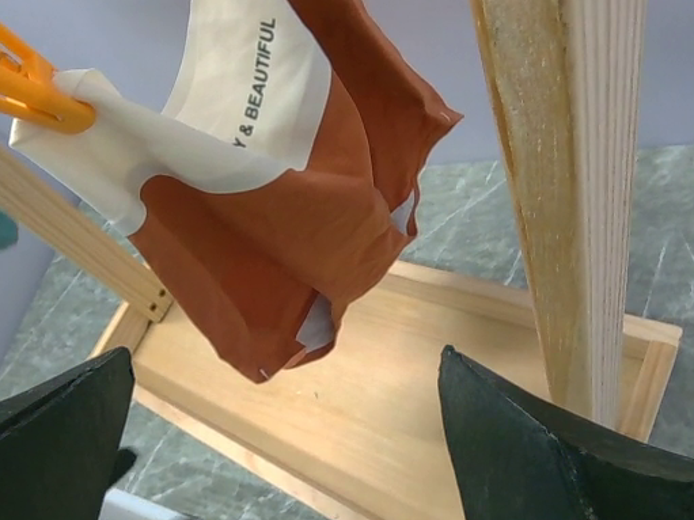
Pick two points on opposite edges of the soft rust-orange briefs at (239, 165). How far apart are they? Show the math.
True size: about 16.2 cm
Edges: (145, 258), (378, 28)
Size in the image = sqrt((378 - 145)^2 + (258 - 28)^2) = 327 px
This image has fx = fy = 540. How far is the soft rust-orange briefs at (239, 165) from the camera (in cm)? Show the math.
Depth = focal length * true size / size in the image = 540 * 16.2 / 327 = 26.8 cm
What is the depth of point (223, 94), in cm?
25.0
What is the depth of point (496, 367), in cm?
47.1
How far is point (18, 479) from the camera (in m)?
0.09
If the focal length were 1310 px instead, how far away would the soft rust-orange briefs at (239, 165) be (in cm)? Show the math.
Depth = focal length * true size / size in the image = 1310 * 16.2 / 327 = 64.9 cm
